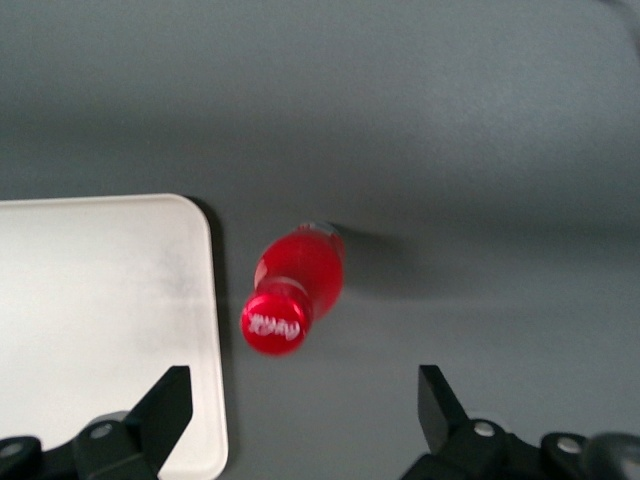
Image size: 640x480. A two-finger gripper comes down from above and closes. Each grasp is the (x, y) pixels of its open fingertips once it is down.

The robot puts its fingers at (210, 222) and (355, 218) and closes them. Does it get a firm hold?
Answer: No

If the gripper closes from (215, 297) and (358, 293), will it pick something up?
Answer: Yes

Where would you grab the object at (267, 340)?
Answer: [[236, 276], [335, 323]]

